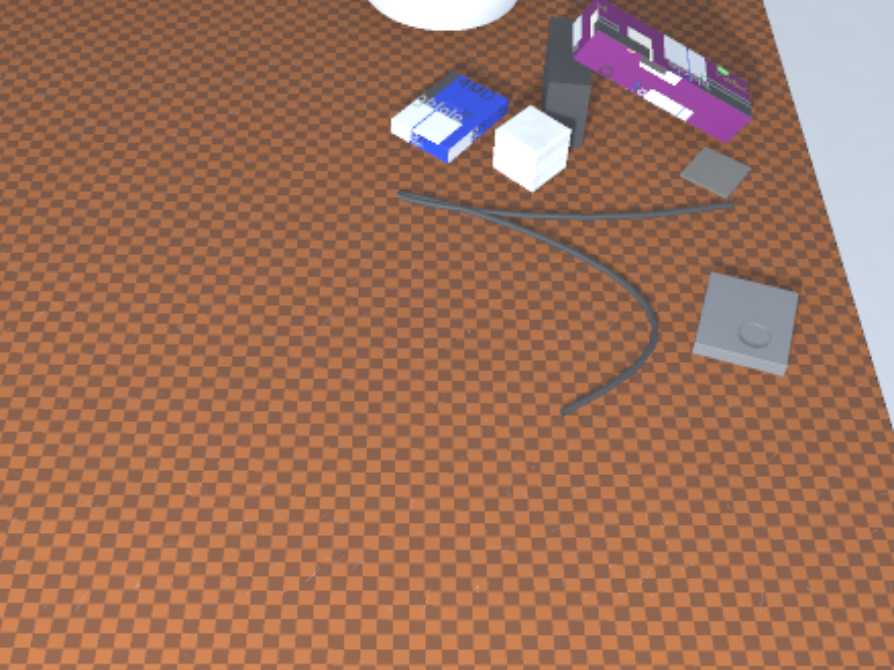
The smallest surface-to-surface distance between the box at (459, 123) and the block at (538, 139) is 34 mm.
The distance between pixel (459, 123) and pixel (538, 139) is 91 mm.
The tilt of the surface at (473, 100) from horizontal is 0 degrees.
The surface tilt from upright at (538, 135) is 89 degrees.
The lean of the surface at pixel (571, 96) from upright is 0 degrees.
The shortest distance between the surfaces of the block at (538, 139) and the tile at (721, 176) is 105 mm.
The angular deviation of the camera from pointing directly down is 40 degrees.
